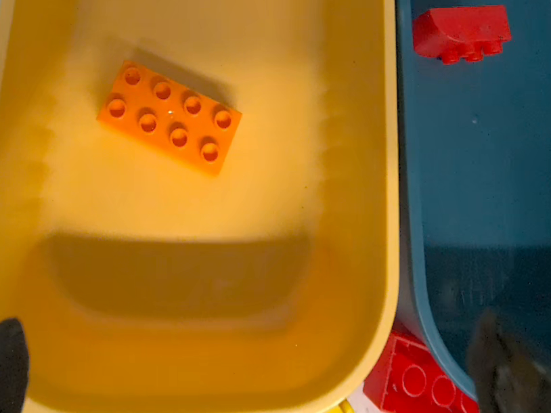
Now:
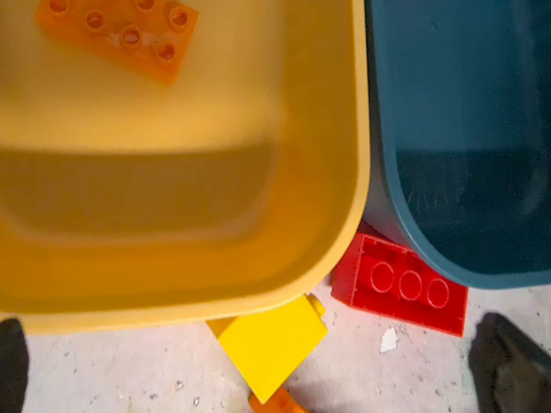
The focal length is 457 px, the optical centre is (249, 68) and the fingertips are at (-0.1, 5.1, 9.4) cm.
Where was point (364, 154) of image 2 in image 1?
[394, 257]
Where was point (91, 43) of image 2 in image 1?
[145, 143]
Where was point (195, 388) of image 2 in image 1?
out of view
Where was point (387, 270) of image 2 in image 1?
[419, 374]
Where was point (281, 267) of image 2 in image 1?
[315, 374]
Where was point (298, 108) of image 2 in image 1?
[333, 203]
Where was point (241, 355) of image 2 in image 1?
out of view
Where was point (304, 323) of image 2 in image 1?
out of view
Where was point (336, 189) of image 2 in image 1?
[367, 290]
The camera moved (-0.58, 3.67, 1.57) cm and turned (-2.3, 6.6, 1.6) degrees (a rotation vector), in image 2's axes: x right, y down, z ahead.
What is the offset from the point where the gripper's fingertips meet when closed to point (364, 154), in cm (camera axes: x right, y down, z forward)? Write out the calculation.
In image 1: (394, 257)
Lens distortion: small, but non-square pixels can throw off triangulation
Estimated depth ≈ 17.5 cm
Right of the camera ≈ 4.4 cm
Down from the camera ≈ 3.1 cm
From the fingertips = (right, down, depth) - fingertips = (4.4, 3.1, 17.5) - (-0.1, 5.1, 9.4) = (4.5, -2.0, 8.1) cm
Would the fingertips close on that exact spot? no
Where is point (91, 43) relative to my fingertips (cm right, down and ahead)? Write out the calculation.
In image 1: (145, 143)
Lens distortion: small, but non-square pixels can throw off triangulation
Estimated depth ≈ 20.0 cm
Right of the camera = (x - centre x) · depth / focal length = (91 - 249) · 20.0 / 457 = -6.9 cm
Down from the camera = (y - centre y) · depth / focal length = (43 - 68) · 20.0 / 457 = -1.1 cm
From the fingertips = (right, down, depth) - fingertips = (-6.9, -1.1, 20.0) - (-0.1, 5.1, 9.4) = (-6.8, -6.2, 10.6) cm
Would the fingertips close on that exact spot? no
